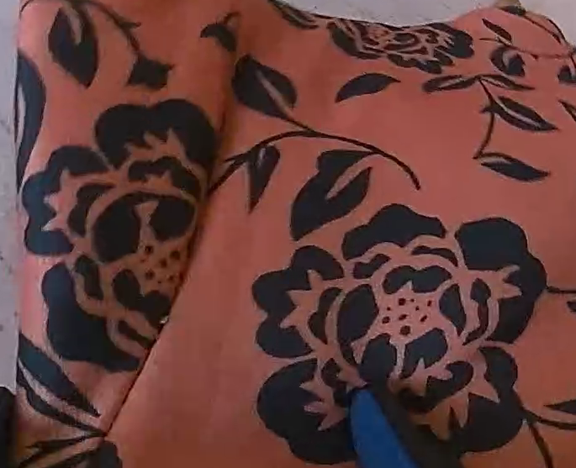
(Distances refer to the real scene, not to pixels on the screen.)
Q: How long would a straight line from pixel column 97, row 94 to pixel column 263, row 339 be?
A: 79 millimeters.
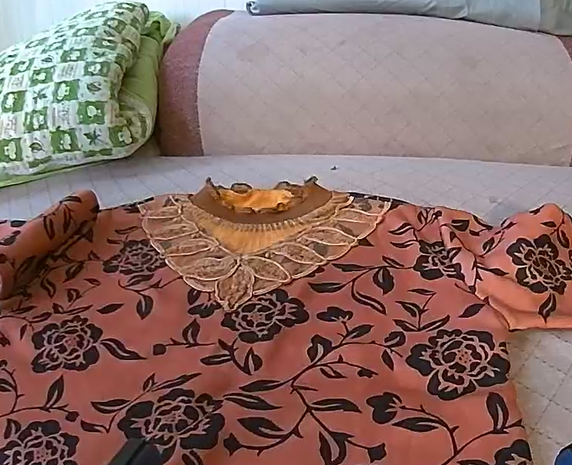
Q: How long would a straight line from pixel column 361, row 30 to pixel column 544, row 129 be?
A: 386 millimeters.
